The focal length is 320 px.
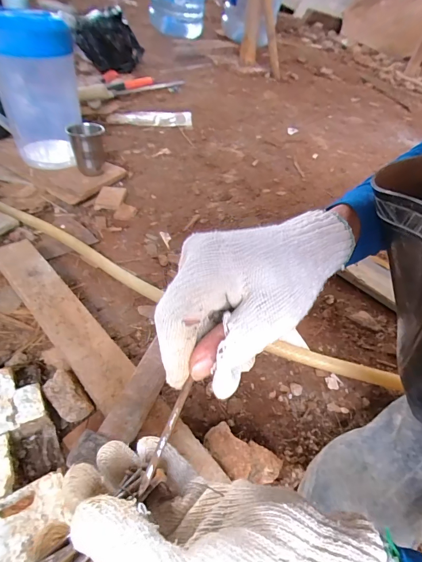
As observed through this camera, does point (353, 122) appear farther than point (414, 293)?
Yes

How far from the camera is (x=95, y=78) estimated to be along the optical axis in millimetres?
1268

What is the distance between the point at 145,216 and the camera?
2.169 feet

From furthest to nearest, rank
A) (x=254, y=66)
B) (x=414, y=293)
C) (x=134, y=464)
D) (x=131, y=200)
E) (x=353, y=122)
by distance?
(x=254, y=66) → (x=353, y=122) → (x=131, y=200) → (x=414, y=293) → (x=134, y=464)

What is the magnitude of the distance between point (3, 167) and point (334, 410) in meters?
0.81

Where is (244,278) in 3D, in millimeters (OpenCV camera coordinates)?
(20, -1, 194)

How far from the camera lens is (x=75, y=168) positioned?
0.73 meters

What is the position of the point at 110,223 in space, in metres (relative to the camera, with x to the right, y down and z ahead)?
(-0.200, -0.115, 0.647)

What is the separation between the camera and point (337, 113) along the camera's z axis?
1066 mm

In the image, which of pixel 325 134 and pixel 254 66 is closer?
pixel 325 134

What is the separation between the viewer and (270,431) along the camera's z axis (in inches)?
15.11

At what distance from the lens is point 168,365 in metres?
0.20

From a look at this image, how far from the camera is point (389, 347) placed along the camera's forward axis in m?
0.48

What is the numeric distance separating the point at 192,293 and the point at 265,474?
0.830 ft

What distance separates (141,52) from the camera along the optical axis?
1.31 m

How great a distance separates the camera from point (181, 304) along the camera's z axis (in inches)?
7.29

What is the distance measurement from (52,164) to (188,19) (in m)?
1.30

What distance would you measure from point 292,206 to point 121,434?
1.826 feet

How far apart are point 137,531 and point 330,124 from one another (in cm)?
111.5

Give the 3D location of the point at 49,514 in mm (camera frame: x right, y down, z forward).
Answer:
(-139, 201, 280)

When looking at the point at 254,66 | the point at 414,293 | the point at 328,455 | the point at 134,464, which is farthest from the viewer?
the point at 254,66

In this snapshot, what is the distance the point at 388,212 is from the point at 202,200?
0.51 m
